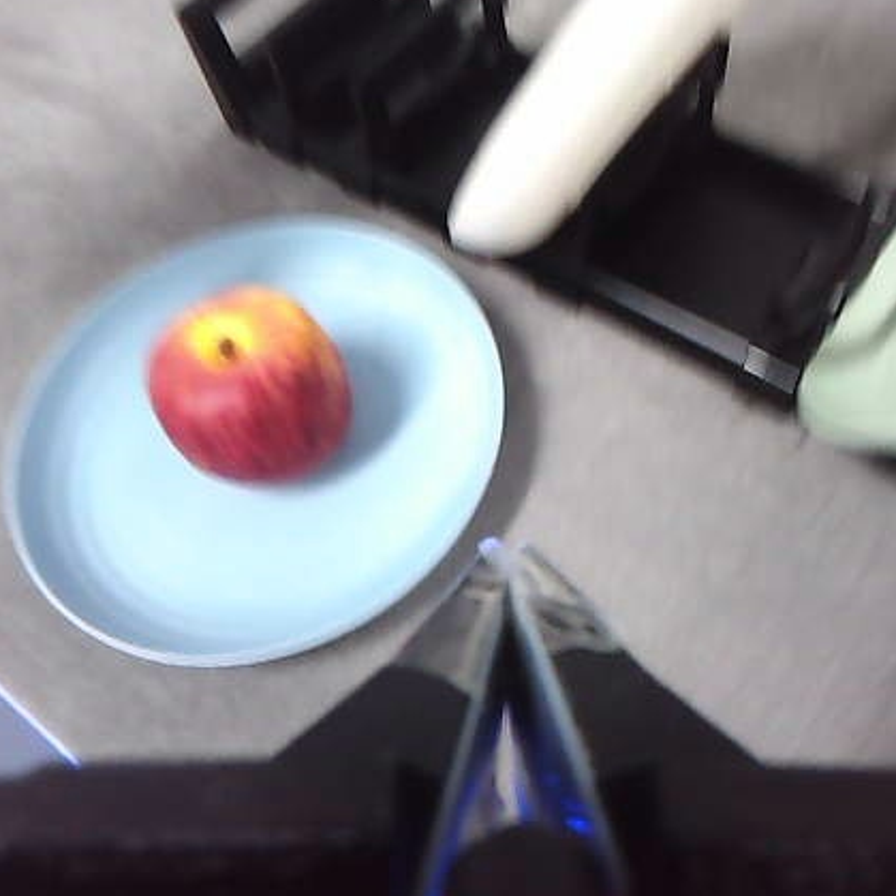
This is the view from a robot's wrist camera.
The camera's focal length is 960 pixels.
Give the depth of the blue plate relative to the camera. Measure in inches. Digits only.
14.7
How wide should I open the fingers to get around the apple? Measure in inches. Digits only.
2.7
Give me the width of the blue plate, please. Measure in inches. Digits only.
7.7
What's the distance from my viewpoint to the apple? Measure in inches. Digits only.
13.3
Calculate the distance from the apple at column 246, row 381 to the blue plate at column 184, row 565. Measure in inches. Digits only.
3.4
